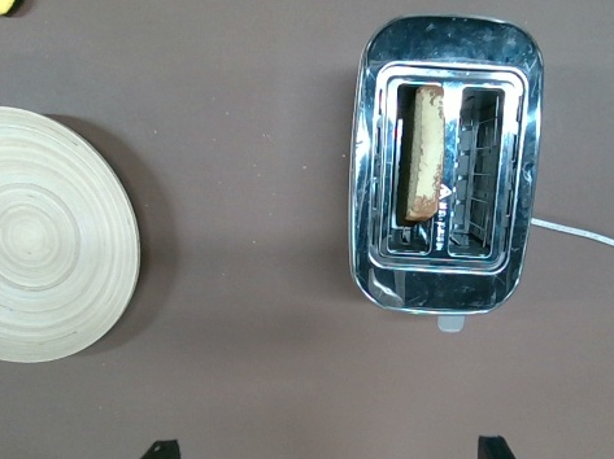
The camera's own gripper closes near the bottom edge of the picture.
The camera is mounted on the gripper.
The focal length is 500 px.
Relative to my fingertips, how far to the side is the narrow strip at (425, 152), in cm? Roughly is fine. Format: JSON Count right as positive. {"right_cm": 6}
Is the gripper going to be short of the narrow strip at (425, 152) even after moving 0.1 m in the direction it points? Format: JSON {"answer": true}
